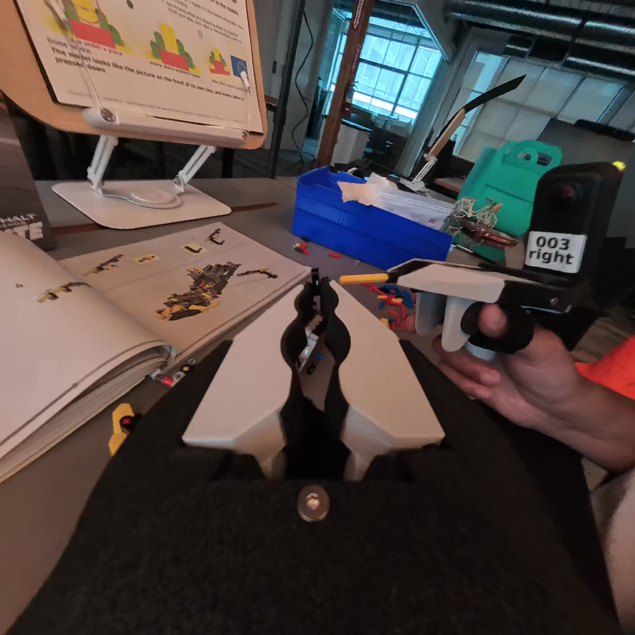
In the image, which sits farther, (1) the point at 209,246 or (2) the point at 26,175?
(1) the point at 209,246

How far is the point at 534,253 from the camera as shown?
0.231 metres

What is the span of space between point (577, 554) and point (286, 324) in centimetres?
26.1

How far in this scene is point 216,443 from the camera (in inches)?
2.51

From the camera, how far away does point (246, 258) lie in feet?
1.306

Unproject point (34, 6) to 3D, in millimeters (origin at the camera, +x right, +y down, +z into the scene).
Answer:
(-253, -279, 239)

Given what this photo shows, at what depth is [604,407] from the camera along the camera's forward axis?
22.1 centimetres

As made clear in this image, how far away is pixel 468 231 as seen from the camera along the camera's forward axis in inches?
39.80

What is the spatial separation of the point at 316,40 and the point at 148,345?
21.234 feet

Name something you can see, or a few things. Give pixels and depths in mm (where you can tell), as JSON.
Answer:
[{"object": "table", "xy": [261, 220], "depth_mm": 531}, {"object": "small black connector", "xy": [315, 275]}]

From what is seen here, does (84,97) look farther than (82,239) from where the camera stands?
No

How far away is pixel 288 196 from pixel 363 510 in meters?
0.748

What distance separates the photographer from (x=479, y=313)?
0.586ft

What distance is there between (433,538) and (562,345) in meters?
0.215

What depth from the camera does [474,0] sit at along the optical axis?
13.874 ft

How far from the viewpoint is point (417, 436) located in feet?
0.215

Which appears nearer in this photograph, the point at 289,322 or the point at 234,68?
the point at 289,322

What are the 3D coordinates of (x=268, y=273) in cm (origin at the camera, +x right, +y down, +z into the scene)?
(-7.1, -6.4, 38.6)
